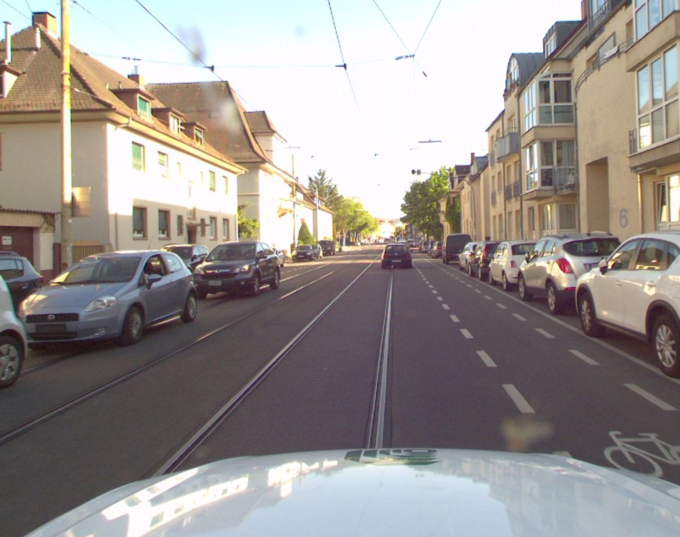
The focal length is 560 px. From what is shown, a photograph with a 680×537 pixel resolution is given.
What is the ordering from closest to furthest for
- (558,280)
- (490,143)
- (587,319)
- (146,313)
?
(587,319), (146,313), (558,280), (490,143)

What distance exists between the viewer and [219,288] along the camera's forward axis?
52.9 ft

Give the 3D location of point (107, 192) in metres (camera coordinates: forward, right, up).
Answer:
(23.30, -9.25, 3.06)

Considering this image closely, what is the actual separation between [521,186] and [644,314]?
2375 cm

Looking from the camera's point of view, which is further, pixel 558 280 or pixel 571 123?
pixel 571 123

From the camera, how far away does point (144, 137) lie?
1042 inches

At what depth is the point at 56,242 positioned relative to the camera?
19872 mm

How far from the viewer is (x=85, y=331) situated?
8.56 meters

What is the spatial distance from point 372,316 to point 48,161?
1810cm

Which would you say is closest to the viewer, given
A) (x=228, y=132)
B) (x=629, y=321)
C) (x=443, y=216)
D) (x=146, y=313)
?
(x=629, y=321)

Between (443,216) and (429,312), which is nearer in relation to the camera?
(429,312)

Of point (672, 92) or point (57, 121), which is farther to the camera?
point (57, 121)

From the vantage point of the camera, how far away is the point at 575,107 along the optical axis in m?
21.3

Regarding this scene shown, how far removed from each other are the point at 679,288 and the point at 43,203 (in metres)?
23.7

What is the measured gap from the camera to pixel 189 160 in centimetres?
3205

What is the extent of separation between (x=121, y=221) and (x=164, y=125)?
366 inches

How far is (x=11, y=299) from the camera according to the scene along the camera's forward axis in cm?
688

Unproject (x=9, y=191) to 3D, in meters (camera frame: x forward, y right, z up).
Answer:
(23.65, -13.21, 3.10)

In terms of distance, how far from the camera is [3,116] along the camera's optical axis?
75.7 ft

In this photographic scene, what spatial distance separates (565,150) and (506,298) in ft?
41.1

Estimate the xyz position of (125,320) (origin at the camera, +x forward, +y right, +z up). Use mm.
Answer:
(8907, -3218, -756)

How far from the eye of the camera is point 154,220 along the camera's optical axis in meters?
27.5

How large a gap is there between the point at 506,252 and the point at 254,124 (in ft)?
137
